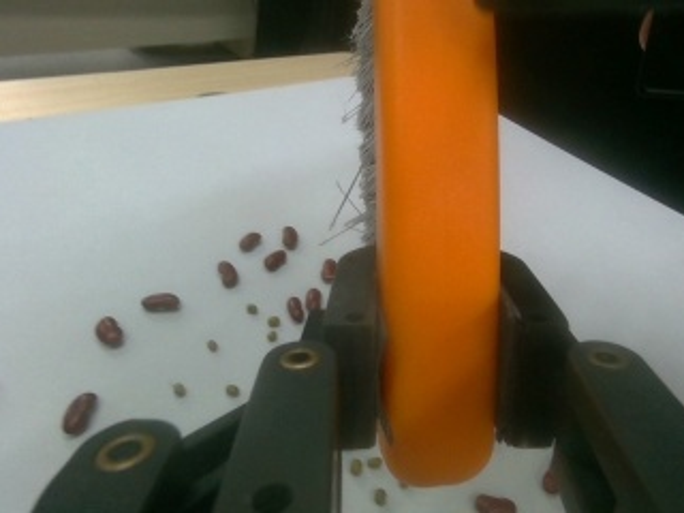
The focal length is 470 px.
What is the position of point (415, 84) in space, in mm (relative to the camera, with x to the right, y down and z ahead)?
(11, -26, 69)

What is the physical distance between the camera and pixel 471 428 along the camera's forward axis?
3.15 inches

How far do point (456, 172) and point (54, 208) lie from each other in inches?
10.11

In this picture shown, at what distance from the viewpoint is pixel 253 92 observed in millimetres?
411

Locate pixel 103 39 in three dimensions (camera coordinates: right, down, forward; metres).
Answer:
(-0.642, -0.588, 1.310)

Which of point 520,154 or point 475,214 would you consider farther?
point 520,154

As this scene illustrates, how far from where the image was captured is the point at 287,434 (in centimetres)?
5.6

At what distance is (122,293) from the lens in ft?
0.746

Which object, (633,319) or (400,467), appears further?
(633,319)

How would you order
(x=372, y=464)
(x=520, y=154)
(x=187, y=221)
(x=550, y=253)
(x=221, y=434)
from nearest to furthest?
(x=221, y=434) → (x=372, y=464) → (x=187, y=221) → (x=550, y=253) → (x=520, y=154)

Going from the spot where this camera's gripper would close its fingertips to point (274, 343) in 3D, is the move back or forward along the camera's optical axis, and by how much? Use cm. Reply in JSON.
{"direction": "forward", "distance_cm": 10.8}

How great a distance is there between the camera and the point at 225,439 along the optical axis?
67 mm

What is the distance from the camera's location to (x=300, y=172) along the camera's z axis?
13.15 inches

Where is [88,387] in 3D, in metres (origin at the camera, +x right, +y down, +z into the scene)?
(-0.099, 0.052, 0.190)

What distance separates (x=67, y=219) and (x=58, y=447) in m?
0.130

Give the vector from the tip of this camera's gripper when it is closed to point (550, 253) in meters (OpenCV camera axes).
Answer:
(0.128, -0.010, 0.205)

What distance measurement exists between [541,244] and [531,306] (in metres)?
0.272

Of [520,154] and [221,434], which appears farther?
[520,154]

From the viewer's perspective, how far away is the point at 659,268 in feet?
1.078

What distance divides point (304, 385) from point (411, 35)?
0.175 feet

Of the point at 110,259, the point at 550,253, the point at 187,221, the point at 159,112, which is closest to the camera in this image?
the point at 110,259

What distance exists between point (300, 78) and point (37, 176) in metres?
0.297

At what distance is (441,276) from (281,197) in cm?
24.1

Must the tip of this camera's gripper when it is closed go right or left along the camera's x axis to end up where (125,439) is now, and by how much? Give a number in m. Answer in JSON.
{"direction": "left", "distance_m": 0.046}

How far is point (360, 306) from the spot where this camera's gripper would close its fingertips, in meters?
0.038

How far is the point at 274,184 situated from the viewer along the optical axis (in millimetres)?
316

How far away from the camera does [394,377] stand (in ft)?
0.263
